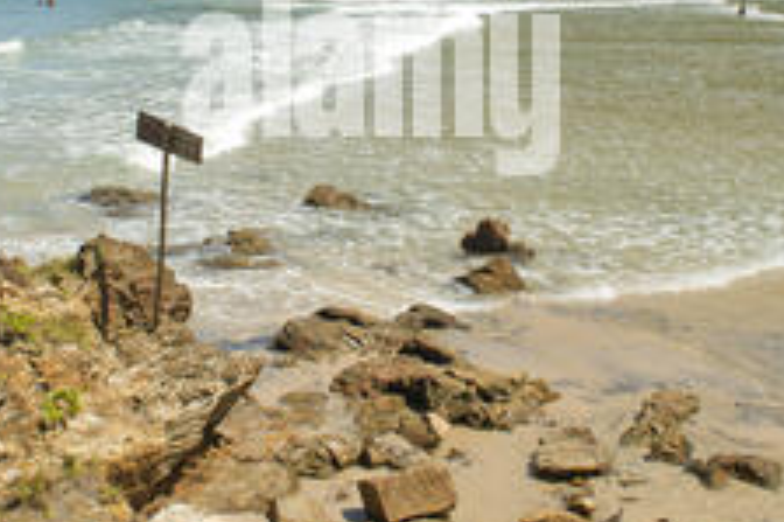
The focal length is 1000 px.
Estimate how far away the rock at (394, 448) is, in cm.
653.9
